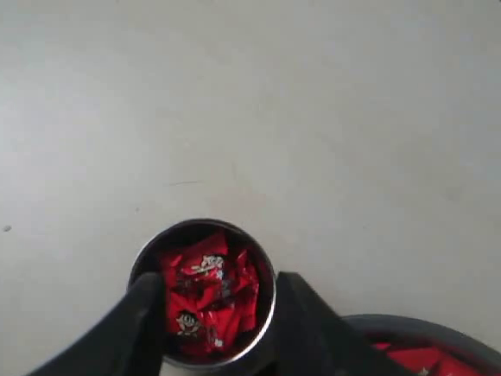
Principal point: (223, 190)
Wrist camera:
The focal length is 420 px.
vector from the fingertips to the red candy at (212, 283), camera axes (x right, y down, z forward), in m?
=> [-0.004, 0.011, 0.073]
